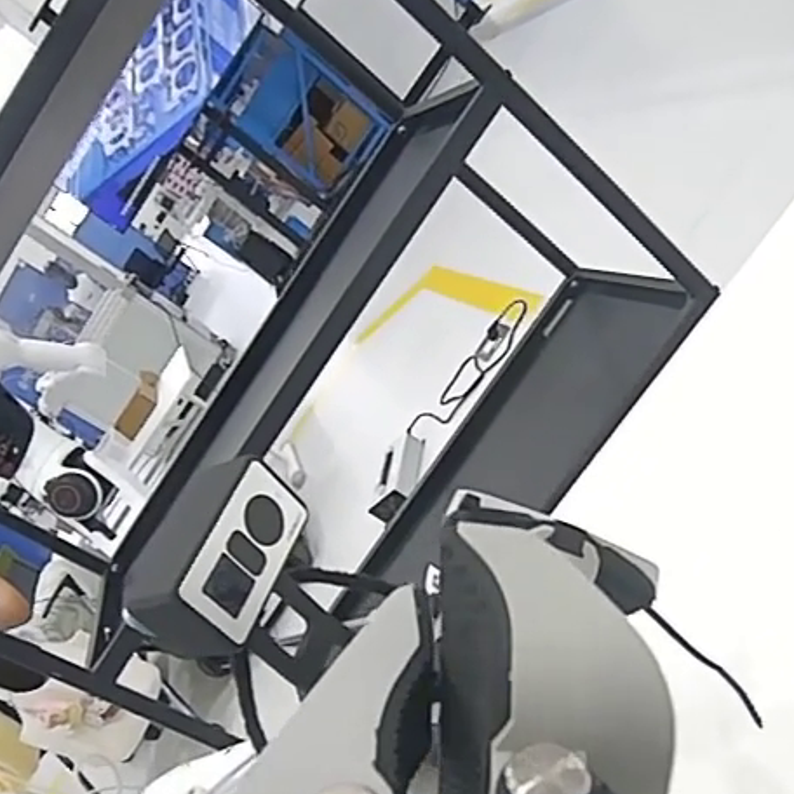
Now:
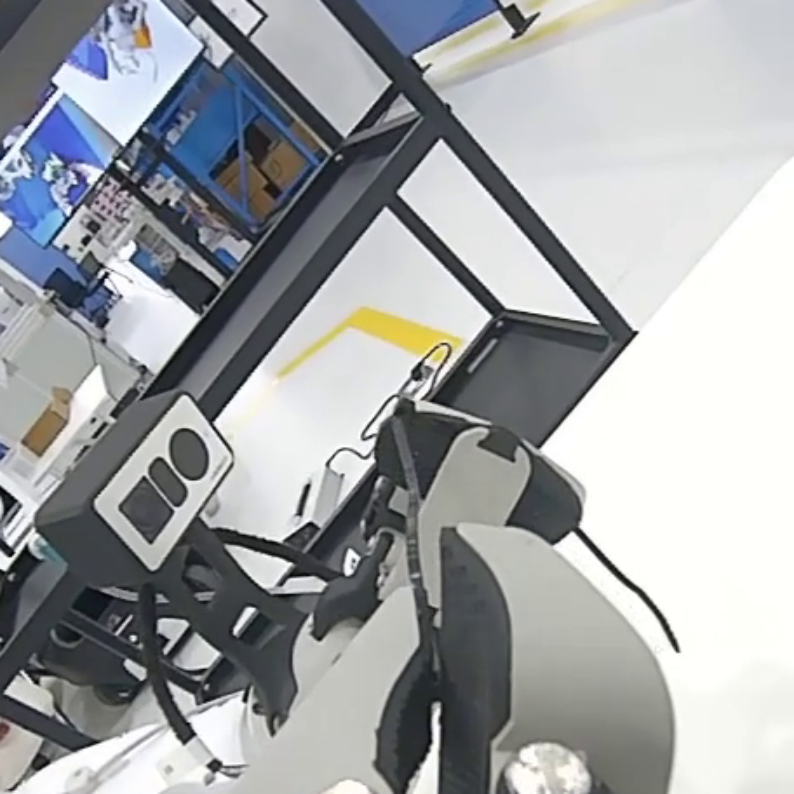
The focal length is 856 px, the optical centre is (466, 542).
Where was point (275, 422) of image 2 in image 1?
[357, 389]
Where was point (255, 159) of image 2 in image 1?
[319, 122]
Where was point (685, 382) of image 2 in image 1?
[761, 356]
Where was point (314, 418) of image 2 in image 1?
[394, 383]
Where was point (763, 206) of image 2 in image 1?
out of view
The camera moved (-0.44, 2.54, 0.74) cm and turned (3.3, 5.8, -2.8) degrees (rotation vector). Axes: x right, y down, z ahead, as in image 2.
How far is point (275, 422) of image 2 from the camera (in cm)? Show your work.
Same point in image 1: (357, 389)
Lens distortion: small
Corrected for the turn = (357, 389) rotated by (-3.3, -5.8, 2.8) degrees = (275, 430)
Disparity in y = 430 − 422 = 8 px, too small to triangulate
Depth ≈ 319.7 cm
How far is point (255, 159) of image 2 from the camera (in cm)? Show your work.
Same point in image 1: (319, 122)
Lens distortion: too large to triangulate
Depth ≈ 353.9 cm
